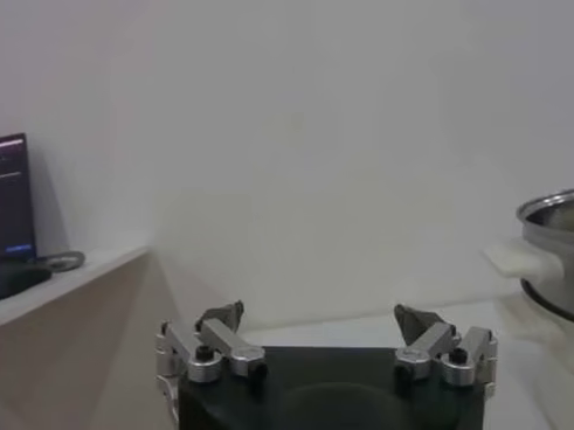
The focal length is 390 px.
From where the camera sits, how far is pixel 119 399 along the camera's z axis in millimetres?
871

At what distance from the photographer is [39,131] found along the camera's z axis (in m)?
0.807

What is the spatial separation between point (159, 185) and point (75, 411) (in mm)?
576

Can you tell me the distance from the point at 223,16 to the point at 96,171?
1.293 ft

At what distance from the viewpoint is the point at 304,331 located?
71.7 cm

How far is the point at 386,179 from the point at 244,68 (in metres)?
0.329

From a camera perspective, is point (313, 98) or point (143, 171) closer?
point (313, 98)

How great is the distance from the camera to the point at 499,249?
0.360 m

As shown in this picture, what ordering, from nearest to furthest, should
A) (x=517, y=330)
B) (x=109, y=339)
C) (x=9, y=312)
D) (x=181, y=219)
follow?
(x=517, y=330) < (x=9, y=312) < (x=181, y=219) < (x=109, y=339)

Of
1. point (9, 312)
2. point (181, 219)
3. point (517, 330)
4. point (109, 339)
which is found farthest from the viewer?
point (109, 339)

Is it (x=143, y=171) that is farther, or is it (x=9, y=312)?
(x=143, y=171)

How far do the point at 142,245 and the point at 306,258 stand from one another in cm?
33.5

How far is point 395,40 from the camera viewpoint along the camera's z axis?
2.147 ft

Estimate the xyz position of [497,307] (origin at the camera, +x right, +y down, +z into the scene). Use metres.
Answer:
(0.216, 0.095, 0.382)

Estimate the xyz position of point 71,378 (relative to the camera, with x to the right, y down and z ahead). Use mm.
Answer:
(-486, 368, 885)

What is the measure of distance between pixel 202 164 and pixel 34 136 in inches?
14.43

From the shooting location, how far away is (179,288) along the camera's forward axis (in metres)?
0.800

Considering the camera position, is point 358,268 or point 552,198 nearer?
point 552,198

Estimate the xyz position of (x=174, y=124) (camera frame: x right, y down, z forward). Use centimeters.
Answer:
(-21.5, -17.4, 75.0)

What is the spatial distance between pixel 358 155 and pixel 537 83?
1.053ft

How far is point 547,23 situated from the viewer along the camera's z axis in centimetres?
60.7

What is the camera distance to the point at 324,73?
0.684 metres

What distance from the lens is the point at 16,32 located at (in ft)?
2.576
